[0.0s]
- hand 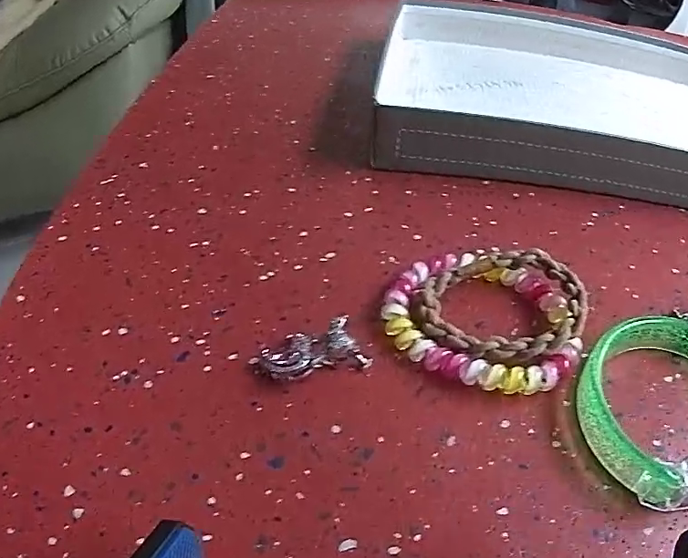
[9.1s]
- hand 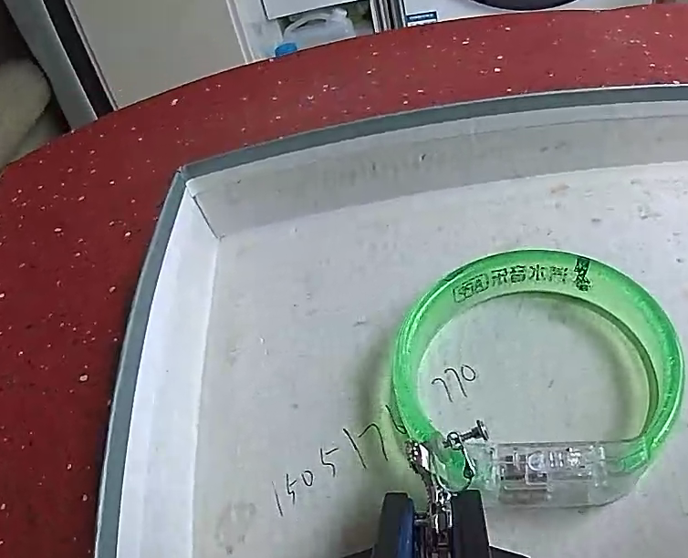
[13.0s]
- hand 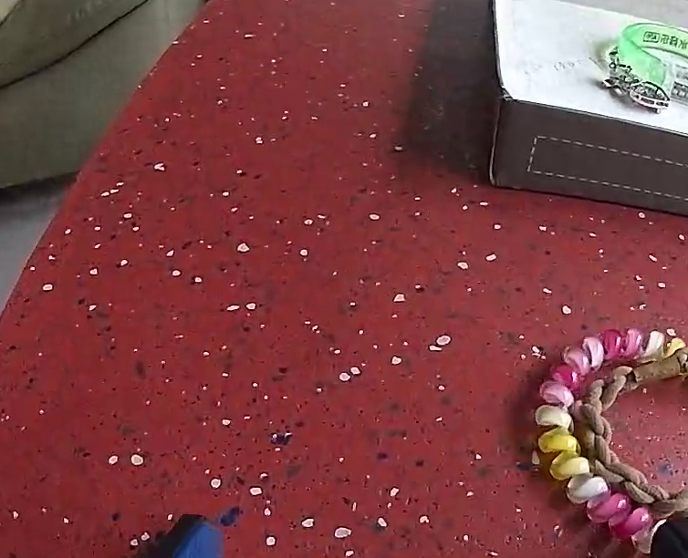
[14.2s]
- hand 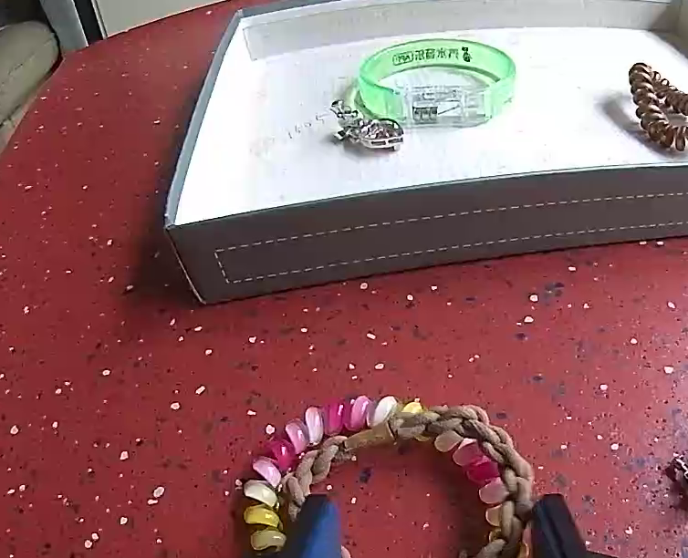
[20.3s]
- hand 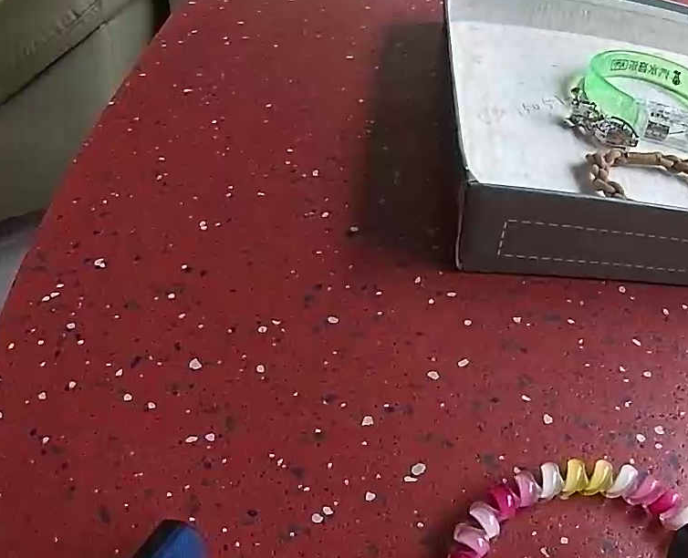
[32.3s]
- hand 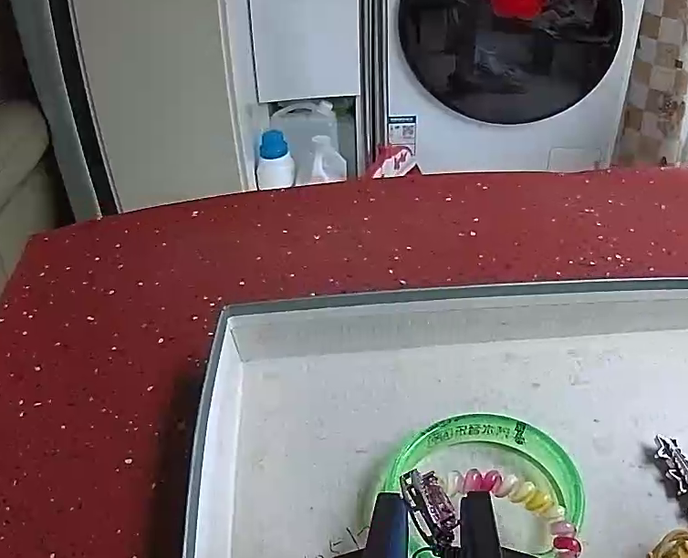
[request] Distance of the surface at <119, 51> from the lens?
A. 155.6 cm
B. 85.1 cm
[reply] B.
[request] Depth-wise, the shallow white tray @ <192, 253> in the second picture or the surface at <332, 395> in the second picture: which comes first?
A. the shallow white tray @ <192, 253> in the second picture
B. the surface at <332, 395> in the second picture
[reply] B.
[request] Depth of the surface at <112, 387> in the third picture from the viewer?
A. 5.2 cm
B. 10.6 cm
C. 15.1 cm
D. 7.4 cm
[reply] C.
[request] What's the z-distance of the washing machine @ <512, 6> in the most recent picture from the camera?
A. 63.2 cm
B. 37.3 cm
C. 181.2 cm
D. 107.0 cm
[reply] D.
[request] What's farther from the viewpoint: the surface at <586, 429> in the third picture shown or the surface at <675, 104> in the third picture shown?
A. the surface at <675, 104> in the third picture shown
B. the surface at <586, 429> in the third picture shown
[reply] A.
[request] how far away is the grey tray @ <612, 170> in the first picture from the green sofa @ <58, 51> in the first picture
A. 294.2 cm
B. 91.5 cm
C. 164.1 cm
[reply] B.
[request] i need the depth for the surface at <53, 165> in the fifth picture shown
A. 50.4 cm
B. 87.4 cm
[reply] B.
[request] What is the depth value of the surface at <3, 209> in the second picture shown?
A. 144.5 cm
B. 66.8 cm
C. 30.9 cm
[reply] C.
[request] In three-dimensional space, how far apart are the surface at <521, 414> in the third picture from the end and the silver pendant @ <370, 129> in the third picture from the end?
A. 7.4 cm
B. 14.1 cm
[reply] B.
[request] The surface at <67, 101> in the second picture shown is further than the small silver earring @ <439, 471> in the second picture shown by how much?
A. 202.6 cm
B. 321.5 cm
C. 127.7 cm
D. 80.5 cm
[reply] D.
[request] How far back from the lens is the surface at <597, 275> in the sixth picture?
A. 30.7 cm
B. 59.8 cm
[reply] A.
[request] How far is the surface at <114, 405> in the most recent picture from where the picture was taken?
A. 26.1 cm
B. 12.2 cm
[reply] A.
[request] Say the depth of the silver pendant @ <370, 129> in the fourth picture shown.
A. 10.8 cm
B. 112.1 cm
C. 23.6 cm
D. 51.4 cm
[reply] C.
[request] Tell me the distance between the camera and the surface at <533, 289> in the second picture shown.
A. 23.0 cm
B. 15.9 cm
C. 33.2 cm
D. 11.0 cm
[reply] B.
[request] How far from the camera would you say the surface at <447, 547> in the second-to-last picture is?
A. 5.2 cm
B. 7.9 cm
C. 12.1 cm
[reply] C.
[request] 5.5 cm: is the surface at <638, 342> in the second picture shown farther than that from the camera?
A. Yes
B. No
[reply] A.
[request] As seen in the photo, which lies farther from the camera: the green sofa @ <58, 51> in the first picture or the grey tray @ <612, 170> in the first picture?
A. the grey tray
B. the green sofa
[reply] B.
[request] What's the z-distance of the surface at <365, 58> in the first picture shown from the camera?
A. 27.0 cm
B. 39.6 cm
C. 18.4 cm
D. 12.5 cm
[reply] B.
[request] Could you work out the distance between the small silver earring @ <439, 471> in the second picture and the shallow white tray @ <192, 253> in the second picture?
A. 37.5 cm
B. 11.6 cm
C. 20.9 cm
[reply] B.
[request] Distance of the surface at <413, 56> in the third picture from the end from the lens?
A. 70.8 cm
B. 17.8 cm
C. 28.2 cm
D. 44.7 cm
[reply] C.
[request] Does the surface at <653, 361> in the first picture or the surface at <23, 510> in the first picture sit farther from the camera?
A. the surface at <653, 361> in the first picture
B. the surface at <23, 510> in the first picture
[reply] A.
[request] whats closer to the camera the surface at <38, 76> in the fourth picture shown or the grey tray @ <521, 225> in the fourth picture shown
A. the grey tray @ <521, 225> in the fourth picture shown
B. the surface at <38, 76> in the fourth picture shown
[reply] A.
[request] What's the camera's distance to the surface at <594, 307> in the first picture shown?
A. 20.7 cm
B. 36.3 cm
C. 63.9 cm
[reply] A.
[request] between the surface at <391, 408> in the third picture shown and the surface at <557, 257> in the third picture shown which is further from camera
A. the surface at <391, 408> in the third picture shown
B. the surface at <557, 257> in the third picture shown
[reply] B.
